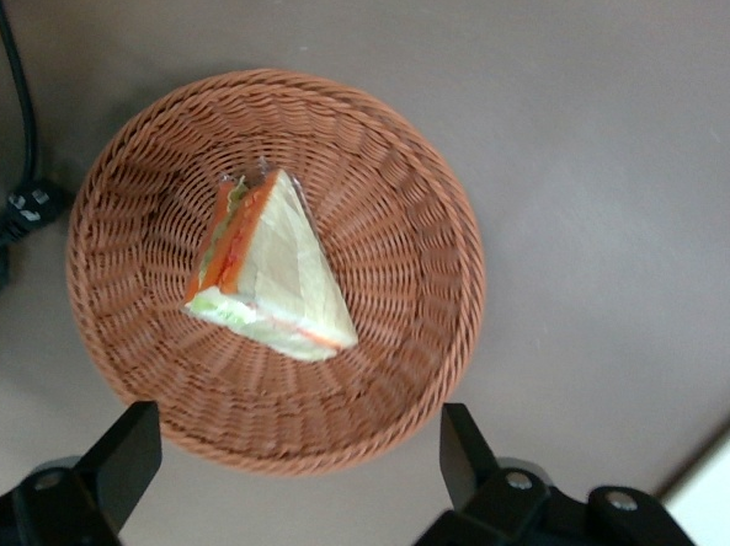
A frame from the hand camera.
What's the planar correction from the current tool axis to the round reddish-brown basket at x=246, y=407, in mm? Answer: Left 63 millimeters and down 109 millimeters
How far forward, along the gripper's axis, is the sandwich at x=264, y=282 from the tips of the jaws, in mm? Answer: 105 millimeters
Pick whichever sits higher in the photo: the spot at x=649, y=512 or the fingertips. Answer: The fingertips
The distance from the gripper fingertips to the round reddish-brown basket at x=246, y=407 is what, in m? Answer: 0.249 meters
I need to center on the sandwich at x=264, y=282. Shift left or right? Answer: Left
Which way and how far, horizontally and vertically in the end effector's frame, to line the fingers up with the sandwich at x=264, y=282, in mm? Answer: Left 29 millimeters and up 21 millimeters
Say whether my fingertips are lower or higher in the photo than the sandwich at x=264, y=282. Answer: Lower
